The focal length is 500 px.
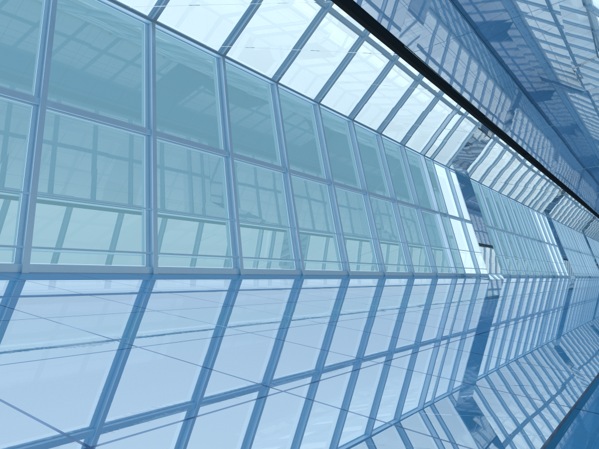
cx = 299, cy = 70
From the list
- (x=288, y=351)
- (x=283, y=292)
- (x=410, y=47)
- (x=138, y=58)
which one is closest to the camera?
(x=288, y=351)

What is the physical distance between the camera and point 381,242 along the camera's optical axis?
34899mm

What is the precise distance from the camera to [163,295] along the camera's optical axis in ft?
16.6

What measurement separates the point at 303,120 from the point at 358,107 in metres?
32.3

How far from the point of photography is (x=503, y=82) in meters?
9.06

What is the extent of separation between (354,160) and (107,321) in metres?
37.5

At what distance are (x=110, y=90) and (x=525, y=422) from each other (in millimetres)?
59546

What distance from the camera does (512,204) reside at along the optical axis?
52170mm

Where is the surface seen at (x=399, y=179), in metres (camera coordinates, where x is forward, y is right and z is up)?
(38.20, 7.74, -8.41)

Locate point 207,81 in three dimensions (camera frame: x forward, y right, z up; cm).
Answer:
(5354, -996, -122)

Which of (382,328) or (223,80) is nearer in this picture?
(382,328)

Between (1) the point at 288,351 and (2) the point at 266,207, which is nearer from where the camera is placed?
(1) the point at 288,351

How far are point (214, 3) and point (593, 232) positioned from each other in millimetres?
51442

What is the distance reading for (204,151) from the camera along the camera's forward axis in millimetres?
9667

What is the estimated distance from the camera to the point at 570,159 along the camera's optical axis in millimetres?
14913

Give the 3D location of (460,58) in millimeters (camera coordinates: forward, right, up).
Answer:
(7994, 2592, 195)

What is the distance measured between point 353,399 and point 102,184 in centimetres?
5692

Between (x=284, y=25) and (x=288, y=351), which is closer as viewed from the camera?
(x=288, y=351)

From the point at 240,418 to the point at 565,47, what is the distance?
772cm

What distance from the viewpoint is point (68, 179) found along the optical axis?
5474 centimetres

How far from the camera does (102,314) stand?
368cm

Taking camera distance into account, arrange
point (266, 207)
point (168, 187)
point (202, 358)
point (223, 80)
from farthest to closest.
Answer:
point (168, 187) → point (266, 207) → point (223, 80) → point (202, 358)

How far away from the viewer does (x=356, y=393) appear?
227 centimetres
